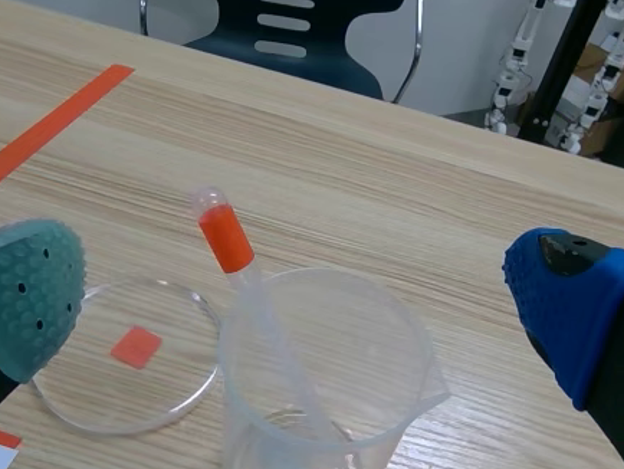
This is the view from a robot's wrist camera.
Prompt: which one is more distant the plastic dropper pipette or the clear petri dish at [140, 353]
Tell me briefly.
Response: the clear petri dish

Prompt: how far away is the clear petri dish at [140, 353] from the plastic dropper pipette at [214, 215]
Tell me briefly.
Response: Close to 136 millimeters.

